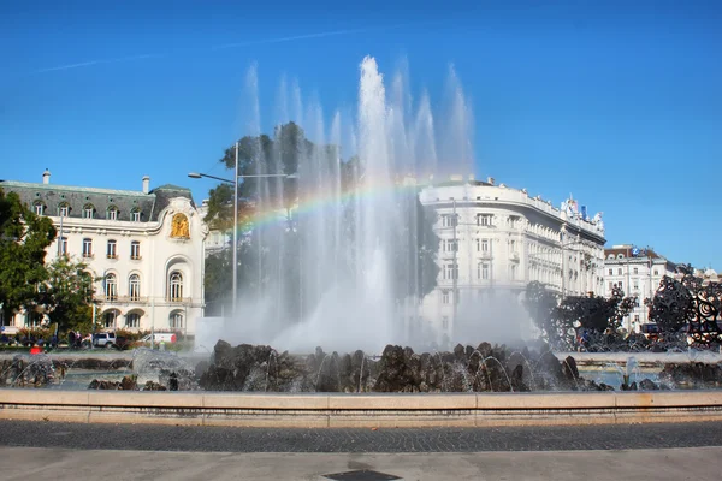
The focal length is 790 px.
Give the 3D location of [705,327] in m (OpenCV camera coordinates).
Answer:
(14.40, 3.64, 33.03)

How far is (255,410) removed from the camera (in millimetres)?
11219

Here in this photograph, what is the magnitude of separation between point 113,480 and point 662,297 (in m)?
30.9

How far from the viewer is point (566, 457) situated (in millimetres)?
9008

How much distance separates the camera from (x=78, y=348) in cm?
5069

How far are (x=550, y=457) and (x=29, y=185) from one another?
77.6 meters

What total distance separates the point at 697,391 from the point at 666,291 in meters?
23.5

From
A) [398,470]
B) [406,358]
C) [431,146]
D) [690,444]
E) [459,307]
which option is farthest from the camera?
[459,307]

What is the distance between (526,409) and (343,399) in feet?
8.60

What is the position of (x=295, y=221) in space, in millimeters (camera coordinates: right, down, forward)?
(-3688, -1049, 44469)

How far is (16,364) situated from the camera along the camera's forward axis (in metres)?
17.5

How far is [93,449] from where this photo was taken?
9672mm

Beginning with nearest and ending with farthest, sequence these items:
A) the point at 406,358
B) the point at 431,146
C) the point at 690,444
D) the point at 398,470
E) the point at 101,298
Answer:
the point at 398,470 → the point at 690,444 → the point at 406,358 → the point at 431,146 → the point at 101,298

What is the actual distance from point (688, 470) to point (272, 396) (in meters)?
5.51

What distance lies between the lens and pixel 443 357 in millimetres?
16406

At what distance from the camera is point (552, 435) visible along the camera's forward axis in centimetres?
1061

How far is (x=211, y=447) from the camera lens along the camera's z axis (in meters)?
9.75

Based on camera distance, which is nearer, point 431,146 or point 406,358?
point 406,358

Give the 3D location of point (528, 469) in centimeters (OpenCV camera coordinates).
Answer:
(178, 244, 841)

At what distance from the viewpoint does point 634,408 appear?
11.7 meters

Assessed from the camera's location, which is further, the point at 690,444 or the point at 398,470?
the point at 690,444

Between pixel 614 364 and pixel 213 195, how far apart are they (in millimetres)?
31814
